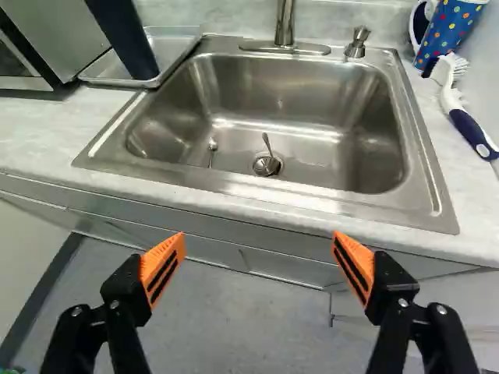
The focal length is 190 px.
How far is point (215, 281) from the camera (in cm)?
103.8
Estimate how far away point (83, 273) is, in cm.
104.8
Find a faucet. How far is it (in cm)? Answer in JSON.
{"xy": [283, 44], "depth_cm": 50.1}
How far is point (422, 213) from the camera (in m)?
0.261
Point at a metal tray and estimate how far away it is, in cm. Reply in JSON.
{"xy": [172, 42], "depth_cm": 58.7}
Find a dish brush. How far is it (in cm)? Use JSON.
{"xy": [444, 69], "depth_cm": 39.6}
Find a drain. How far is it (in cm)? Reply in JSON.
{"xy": [266, 165], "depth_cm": 60.0}
